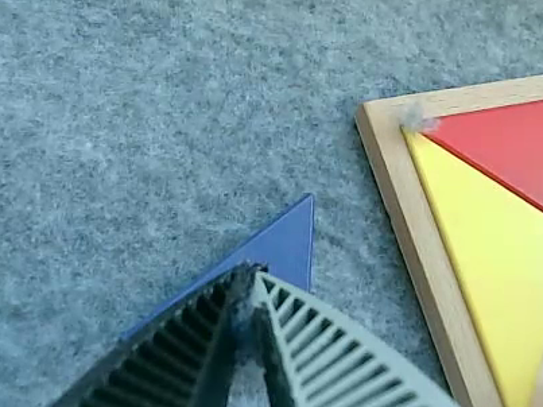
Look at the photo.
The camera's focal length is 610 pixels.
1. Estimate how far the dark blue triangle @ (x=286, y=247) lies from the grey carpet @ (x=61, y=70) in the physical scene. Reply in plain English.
The 3D distance between the grey carpet @ (x=61, y=70) and the dark blue triangle @ (x=286, y=247) comes to 8.0 cm.
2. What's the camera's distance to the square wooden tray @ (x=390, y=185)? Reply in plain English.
As far as I can tell, the square wooden tray @ (x=390, y=185) is 18.1 cm from the camera.
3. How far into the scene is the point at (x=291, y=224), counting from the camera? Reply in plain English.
The point at (x=291, y=224) appears at a camera distance of 16.9 cm.
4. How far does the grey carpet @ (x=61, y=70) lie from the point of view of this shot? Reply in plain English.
In camera coordinates, the grey carpet @ (x=61, y=70) has a depth of 17.1 cm.
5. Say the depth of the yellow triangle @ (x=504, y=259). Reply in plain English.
From the lens, the yellow triangle @ (x=504, y=259) is about 17.8 cm away.
